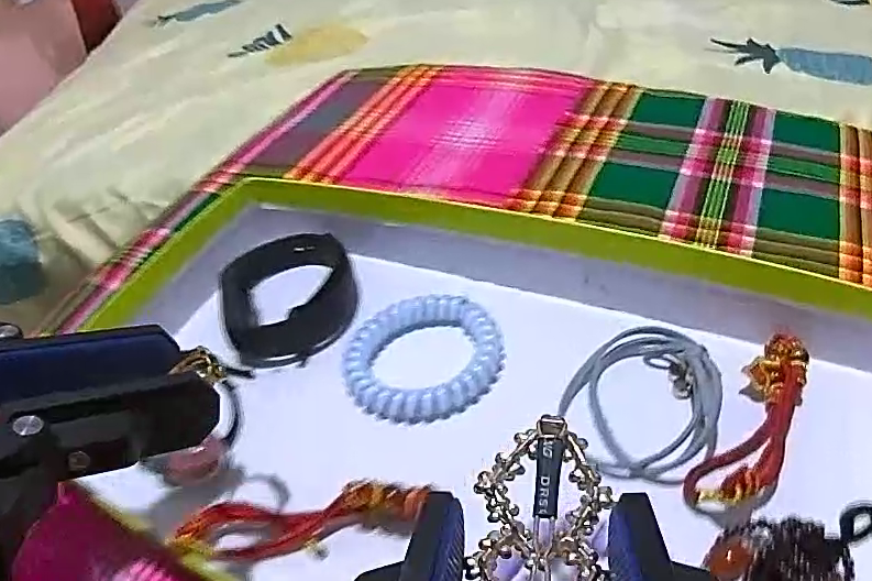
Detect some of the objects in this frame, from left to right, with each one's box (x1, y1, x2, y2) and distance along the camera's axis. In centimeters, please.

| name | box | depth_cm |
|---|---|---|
| red string bracelet | [172, 481, 430, 561] | 18.0 |
| black wristband | [220, 233, 358, 369] | 23.3 |
| light blue coil bracelet | [343, 295, 505, 424] | 21.2 |
| gray cord bracelet | [558, 326, 722, 483] | 20.6 |
| red string bracelet | [683, 333, 809, 508] | 20.6 |

